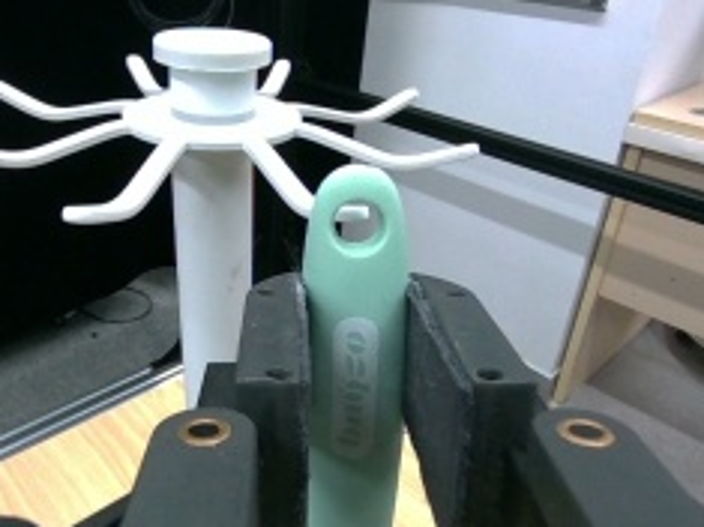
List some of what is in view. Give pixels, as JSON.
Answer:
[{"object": "hook", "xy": [384, 166]}]

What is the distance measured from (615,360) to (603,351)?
10.8 centimetres

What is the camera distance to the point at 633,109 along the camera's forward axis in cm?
131.9

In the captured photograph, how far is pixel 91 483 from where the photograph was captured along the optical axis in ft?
1.847

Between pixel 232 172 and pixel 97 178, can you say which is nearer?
pixel 232 172

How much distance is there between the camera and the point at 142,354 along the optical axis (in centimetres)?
170.8

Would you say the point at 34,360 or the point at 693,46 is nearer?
the point at 693,46

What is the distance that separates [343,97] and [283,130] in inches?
50.16

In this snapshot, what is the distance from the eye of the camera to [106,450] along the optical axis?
598mm

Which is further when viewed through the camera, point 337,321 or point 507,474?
point 337,321

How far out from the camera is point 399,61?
163.6 cm

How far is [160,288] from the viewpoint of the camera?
1.961 meters

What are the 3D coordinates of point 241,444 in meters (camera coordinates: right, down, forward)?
(-0.012, 0.019, 0.067)

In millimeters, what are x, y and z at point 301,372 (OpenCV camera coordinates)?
(-6, 13, 78)

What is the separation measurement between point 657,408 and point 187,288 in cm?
177.1

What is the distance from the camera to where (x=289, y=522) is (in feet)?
0.262

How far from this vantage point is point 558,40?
136.4cm

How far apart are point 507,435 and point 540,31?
1.443 m
